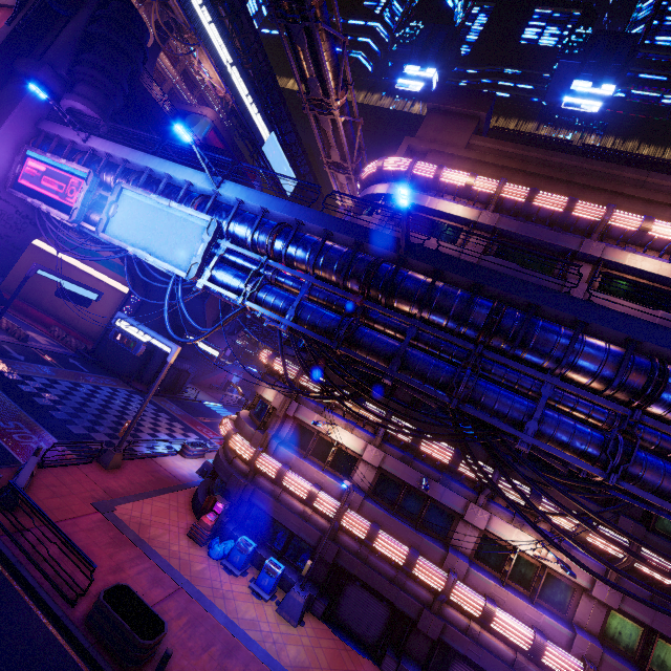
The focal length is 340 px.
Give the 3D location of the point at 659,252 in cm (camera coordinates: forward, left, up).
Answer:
(1600, -1548, 397)

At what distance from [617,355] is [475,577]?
34.1 ft

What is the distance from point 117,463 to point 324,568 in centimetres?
1219

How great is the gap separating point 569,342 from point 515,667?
42.0 ft

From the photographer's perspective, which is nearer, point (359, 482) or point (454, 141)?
point (359, 482)

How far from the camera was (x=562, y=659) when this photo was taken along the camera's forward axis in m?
12.2

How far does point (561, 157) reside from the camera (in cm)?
1998

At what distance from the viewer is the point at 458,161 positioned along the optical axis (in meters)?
21.3

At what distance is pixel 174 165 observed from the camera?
17.7 m

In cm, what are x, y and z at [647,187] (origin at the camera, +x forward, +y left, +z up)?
(1848, -1718, 817)

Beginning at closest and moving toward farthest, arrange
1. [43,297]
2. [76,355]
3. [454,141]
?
[454,141] → [76,355] → [43,297]

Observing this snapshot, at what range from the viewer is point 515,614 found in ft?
43.7

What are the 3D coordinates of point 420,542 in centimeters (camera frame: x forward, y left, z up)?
(1473, -375, -909)

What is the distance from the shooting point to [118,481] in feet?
56.2

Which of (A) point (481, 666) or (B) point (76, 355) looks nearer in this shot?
(A) point (481, 666)

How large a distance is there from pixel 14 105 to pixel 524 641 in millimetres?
38334

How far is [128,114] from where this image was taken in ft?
87.0

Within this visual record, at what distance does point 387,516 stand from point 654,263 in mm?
16975

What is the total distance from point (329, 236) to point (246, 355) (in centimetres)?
5977

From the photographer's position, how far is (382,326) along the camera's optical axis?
14555mm

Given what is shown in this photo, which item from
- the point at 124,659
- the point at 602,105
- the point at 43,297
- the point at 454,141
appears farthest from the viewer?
the point at 602,105

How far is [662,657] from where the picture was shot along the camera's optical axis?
12523 mm

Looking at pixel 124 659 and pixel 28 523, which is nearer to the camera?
pixel 124 659
